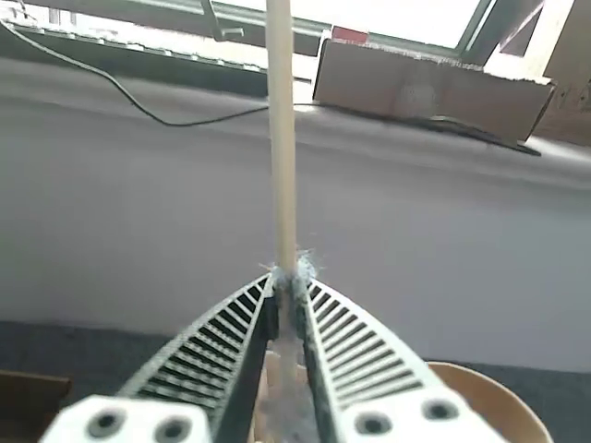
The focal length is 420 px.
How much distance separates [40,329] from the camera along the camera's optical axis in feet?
1.419

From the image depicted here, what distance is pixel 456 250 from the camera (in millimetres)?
435

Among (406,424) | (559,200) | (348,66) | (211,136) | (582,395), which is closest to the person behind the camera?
(406,424)

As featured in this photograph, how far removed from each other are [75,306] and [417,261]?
1.174ft

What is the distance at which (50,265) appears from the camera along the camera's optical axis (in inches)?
16.11

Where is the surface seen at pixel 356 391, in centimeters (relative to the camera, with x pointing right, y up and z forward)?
(1.3, -3.5, 8.5)

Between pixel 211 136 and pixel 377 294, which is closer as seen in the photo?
pixel 211 136

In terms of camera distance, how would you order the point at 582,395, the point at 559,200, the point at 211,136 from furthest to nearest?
the point at 582,395, the point at 559,200, the point at 211,136

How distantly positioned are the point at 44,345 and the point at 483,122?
0.462 meters

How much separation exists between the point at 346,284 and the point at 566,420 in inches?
10.97

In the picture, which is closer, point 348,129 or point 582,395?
point 348,129

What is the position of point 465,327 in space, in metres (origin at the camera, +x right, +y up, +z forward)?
(0.194, -0.122, 0.476)

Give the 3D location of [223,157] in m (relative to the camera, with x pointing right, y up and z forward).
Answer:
(-0.064, 0.057, 0.378)

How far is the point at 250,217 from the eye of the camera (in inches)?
15.95

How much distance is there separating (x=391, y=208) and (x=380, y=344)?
12.84 inches

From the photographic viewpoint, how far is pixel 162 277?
16.73 inches

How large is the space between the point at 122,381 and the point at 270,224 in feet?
0.663

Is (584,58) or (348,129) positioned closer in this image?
(348,129)

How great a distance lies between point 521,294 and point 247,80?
1.217ft

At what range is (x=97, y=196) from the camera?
1.265 feet

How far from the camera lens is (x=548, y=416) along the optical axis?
1.466 ft

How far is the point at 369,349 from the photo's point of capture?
0.314 ft

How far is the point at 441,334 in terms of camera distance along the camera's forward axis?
479 millimetres
